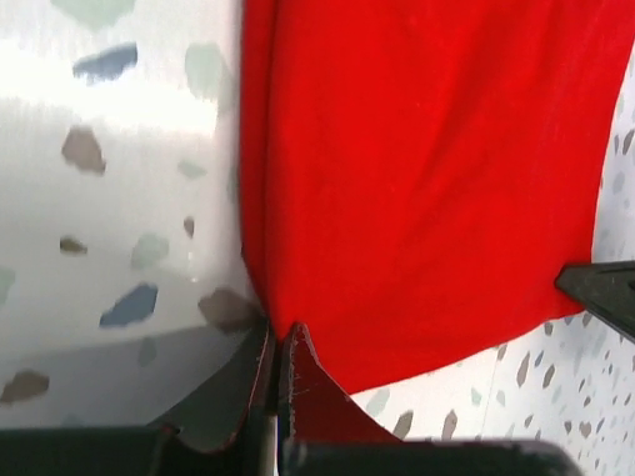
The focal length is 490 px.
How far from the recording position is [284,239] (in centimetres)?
14.0

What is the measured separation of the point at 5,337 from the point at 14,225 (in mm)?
25

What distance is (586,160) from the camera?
0.265m

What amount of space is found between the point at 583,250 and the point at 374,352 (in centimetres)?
17.1

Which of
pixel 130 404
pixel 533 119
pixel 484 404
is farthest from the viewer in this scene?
pixel 484 404

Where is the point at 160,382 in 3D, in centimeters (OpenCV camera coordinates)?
(-4.3, 4.0, 13.0)

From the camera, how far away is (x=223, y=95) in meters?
0.129

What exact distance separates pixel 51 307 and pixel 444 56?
0.491ft

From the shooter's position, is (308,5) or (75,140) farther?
(308,5)

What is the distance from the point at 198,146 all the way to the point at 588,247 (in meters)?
0.245

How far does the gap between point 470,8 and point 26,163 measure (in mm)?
159

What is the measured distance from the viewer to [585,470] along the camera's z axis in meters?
0.389

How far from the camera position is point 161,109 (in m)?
0.119

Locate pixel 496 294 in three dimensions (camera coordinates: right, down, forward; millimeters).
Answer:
(84, 27, 229)

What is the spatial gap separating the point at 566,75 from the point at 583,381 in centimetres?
22.6

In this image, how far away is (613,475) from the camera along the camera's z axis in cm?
44.4

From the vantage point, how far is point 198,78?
124 mm

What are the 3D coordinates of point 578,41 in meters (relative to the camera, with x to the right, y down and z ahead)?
(0.123, -0.093, 0.233)

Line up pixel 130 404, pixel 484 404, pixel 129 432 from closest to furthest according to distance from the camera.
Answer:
pixel 129 432 → pixel 130 404 → pixel 484 404

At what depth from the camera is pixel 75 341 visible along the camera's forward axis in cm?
11.4

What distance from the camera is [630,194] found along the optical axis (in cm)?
34.4

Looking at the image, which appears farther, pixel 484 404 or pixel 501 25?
pixel 484 404
